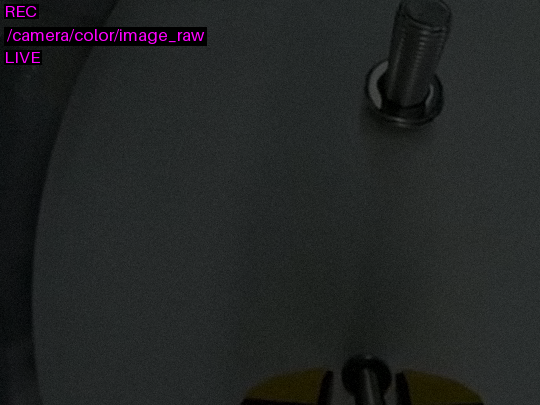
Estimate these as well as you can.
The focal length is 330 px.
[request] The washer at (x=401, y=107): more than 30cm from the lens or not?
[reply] no
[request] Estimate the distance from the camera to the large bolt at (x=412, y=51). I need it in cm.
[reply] 9.6cm
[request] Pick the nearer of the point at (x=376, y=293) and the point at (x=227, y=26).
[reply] the point at (x=376, y=293)
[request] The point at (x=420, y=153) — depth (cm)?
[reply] 13.7cm
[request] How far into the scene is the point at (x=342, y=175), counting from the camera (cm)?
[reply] 14.3cm
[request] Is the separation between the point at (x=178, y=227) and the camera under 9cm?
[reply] no
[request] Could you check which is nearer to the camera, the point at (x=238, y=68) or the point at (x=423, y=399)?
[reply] the point at (x=423, y=399)
